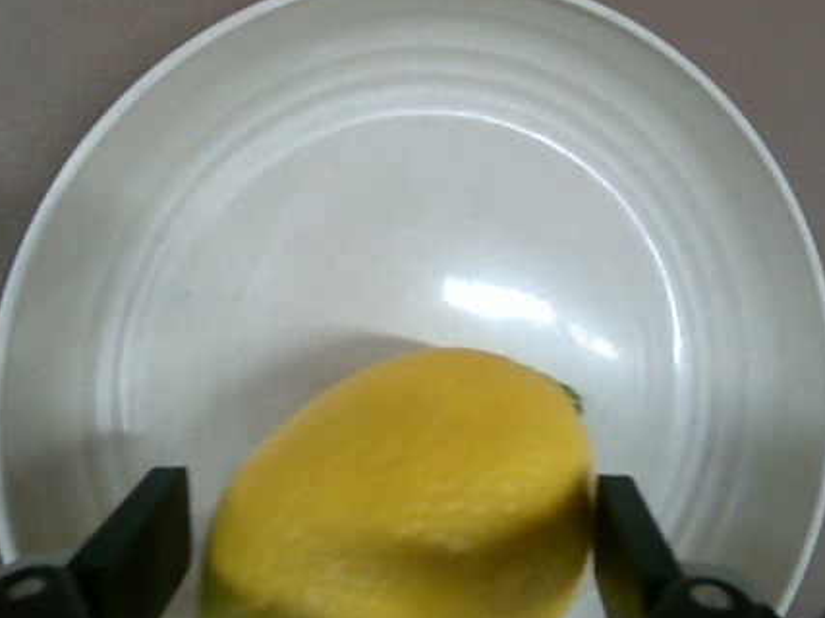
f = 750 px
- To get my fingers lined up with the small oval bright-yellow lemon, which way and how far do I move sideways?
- 0.5 centimetres to the right
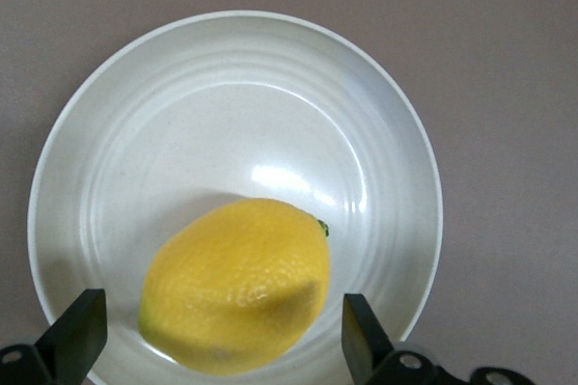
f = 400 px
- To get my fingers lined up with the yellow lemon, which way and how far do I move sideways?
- 0.6 centimetres to the right
